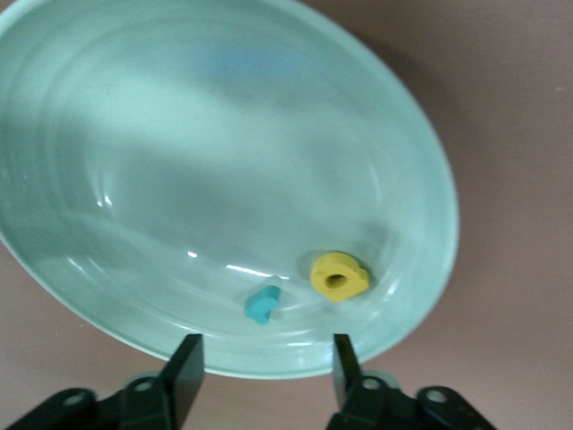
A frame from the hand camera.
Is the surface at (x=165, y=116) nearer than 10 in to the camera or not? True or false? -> true
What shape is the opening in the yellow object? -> Round
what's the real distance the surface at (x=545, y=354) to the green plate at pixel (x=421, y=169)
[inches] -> 6.2
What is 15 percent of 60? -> 15 percent of 60 is 9.
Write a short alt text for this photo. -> Two small objects, one yellow and one blue, sit in a pale green dish in front of a black robot gripper.
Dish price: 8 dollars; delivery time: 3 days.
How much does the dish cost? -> 8 dollars
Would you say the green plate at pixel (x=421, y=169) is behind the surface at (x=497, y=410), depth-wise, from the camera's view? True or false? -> false
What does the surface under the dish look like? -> A plain brownish-pink surface
